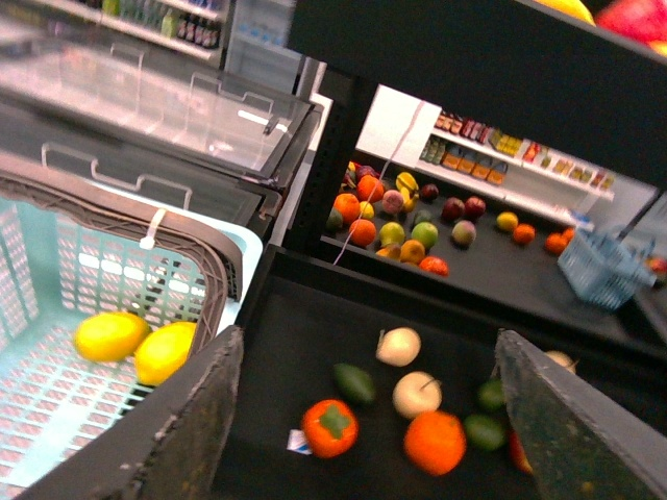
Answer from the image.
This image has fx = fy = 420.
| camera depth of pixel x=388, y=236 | 124.0 centimetres |
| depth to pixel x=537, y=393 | 8.2 centimetres |
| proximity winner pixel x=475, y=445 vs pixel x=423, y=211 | pixel x=475, y=445 |
